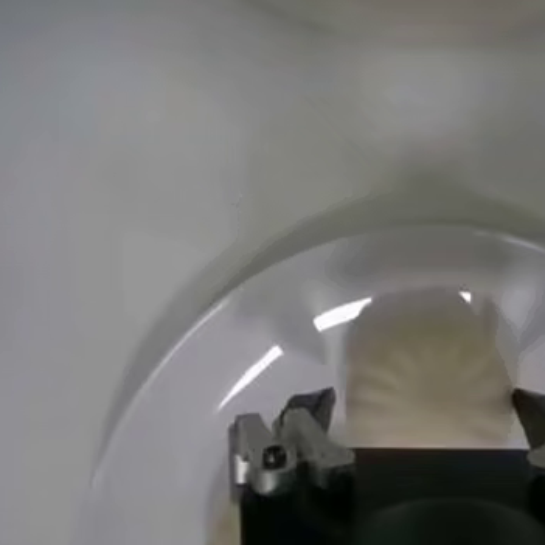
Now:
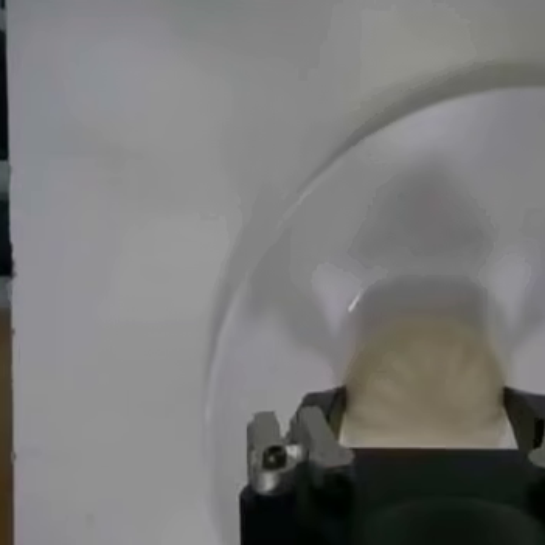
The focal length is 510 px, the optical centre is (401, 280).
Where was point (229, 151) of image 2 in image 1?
[110, 284]
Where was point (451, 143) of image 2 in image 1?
[328, 282]
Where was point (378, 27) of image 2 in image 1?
[264, 155]
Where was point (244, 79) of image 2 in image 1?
[127, 211]
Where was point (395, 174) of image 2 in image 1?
[271, 315]
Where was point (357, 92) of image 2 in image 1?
[243, 221]
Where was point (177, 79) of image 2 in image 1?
[58, 213]
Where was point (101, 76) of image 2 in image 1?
out of view
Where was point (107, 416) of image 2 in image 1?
out of view
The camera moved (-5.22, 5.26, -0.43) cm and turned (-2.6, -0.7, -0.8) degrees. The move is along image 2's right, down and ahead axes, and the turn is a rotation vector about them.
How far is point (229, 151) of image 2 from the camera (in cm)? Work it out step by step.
Same point in image 1: (110, 284)
Lens distortion: small
With the camera's turn undone = (110, 284) rotated by (2.6, 0.7, 0.8) degrees = (118, 257)
Parallax in x = 118 - 229 = -111 px
Pixels from centre = 118 - 401 = -283 px
Depth = (focal length × move right - pixels from centre × move ahead) / parallax = (510 × (-5.22) - (-283) × (-0.43)) / (-111) = (-2662.2 - 121.69) / (-111) = -2783.89 / (-111) = 25.1 cm
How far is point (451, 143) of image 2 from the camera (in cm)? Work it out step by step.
Same point in image 1: (328, 282)
Lens distortion: small
With the camera's turn undone = (328, 282) rotated by (2.6, 0.7, 0.8) degrees = (334, 258)
Parallax in x = 334 - 451 = -117 px
Pixels from centre = 334 - 401 = -67 px
Depth = (focal length × move right - pixels from centre × move ahead) / parallax = (510 × (-5.22) - (-67) × (-0.43)) / (-117) = (-2662.2 - 28.81) / (-117) = -2691.01 / (-117) = 23.0 cm
